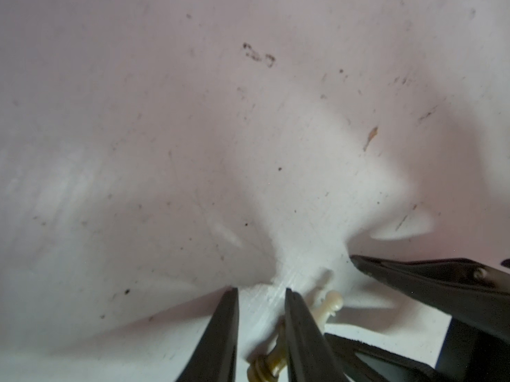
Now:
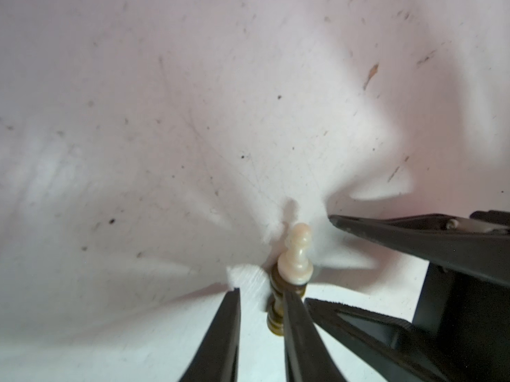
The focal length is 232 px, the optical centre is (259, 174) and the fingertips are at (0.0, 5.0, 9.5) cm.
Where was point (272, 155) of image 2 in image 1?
[275, 220]
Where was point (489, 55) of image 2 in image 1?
[497, 100]
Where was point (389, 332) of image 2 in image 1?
[409, 378]
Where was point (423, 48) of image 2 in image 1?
[424, 106]
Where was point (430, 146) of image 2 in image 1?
[441, 192]
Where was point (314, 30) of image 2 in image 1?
[311, 108]
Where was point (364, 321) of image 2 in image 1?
[383, 363]
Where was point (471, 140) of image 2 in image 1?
[487, 181]
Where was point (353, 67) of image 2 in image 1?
[352, 133]
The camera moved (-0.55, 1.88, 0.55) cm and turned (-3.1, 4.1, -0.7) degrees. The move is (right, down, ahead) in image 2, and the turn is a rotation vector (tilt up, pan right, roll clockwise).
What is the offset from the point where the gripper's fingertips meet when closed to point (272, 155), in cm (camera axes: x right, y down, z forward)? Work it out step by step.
In image 1: (275, 220)
Lens distortion: small, but non-square pixels can throw off triangulation
Depth ~ 8.8 cm
Right of the camera = (x - centre x) * depth / focal length = (272 - 259) * 8.8 / 232 = 0.5 cm
Down from the camera = (y - centre y) * depth / focal length = (155 - 174) * 8.8 / 232 = -0.7 cm
From the fingertips = (right, down, depth) - fingertips = (0.5, -0.7, 8.8) - (0.0, 5.0, 9.5) = (0.5, -5.7, -0.7) cm
Is that point where the fingertips would close? no
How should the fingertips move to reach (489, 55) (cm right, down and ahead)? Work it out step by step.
In image 1: (497, 100)
Lens distortion: small
Corrected for the turn = (497, 100) rotated by (3.1, -4.1, 0.7) degrees = (470, 94)
Shift in y = 94 - 55 = 39 px
Pixels from centre = 94 - 174 = -80 px
Depth = (focal length * move down - pixels from centre * move ahead) / shift = (232 * 1.88 - (-80) * 0.55) / 39 = (436.16 - (-44)) / 39 = 480.16 / 39 = 12.3 cm
Right of the camera ~ 12.2 cm
Down from the camera ~ -5.9 cm
From the fingertips = (right, down, depth) - fingertips = (12.2, -5.9, 12.3) - (0.0, 5.0, 9.5) = (12.2, -10.9, 2.8) cm
Is that point where the fingertips would close? no
